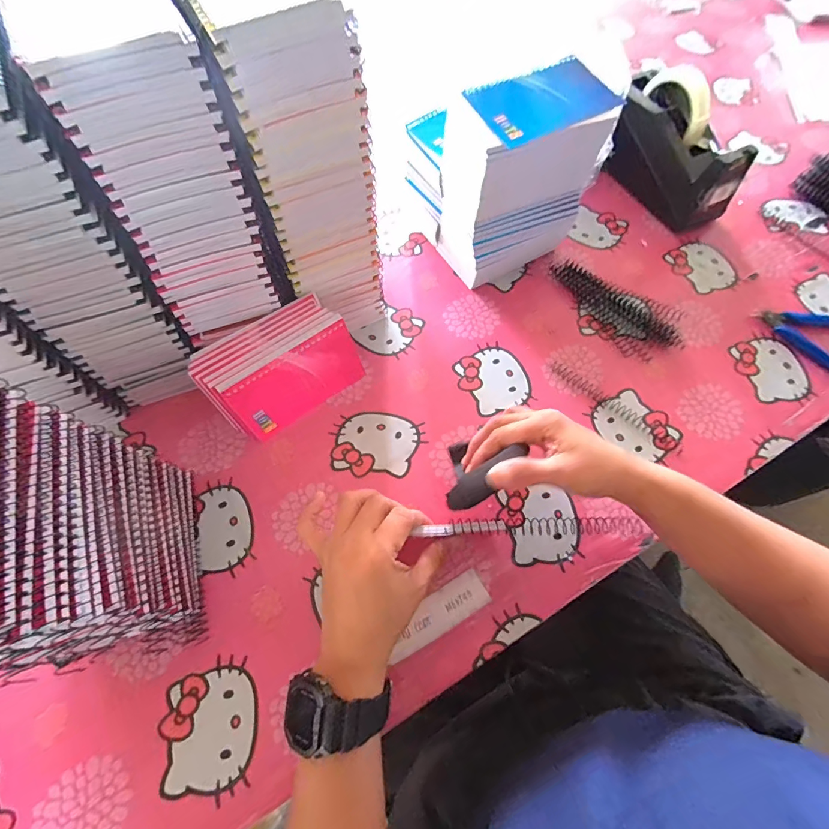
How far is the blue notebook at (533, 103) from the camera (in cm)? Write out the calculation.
Edges: (462, 92), (623, 103)
Physical size: about 14.6 cm
Size in pixels = sqrt((623 - 462)^2 + (103 - 92)^2) = 161 px
Focal length: about 410 px
Distance = focal length * physical size / size in pixels = 410 * 14.6 / 161 = 37.2 cm
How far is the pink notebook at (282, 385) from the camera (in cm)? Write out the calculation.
Edges: (233, 419), (355, 343)
Physical size: about 14.2 cm
Size in pixels = sqrt((355 - 233)^2 + (419 - 343)^2) = 144 px
Distance = focal length * physical size / size in pixels = 410 * 14.2 / 144 = 40.4 cm
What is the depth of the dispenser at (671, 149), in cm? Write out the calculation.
Edges: (626, 97), (733, 196)
Physical size: about 18.7 cm
Size in pixels = sqrt((733 - 626)^2 + (196 - 97)^2) = 146 px
Distance = focal length * physical size / size in pixels = 410 * 18.7 / 146 = 52.5 cm
